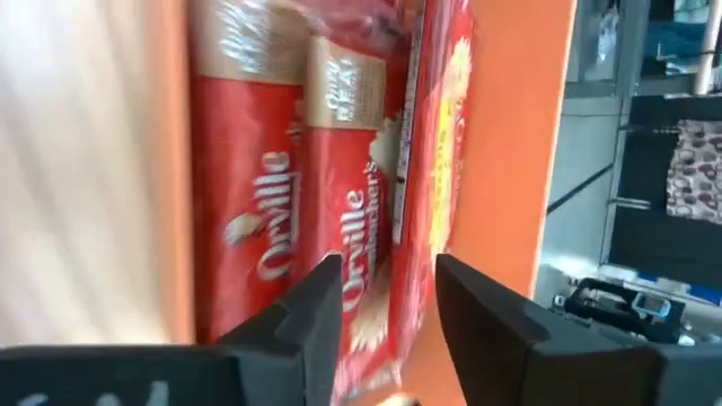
Input: From this vantage point, how far off is the spot at pixel x=376, y=274?
Output: About 0.163 meters from the camera.
Input: Checking: how far is the spot at pixel x=714, y=282 from my camera right now?
Output: Maybe 3.539 meters.
Input: What's the depth of the spot at pixel x=350, y=236 in this frame?
Output: Looks like 0.146 meters.
Input: How far is the spot at pixel x=696, y=149 to the spot at pixel x=350, y=236?
Output: It's about 4.558 meters.
Input: How far into the scene is the spot at pixel x=302, y=298, counting from the camera?
Output: Looks like 0.076 meters.
Input: I need to know: is the spot at pixel x=696, y=149 over 2.6 meters from the camera? (yes/no)
Output: Yes.
Input: Compare the spot at pixel x=245, y=67 with the spot at pixel x=155, y=297: which one is closer to the camera?
Output: It's the spot at pixel x=245, y=67.
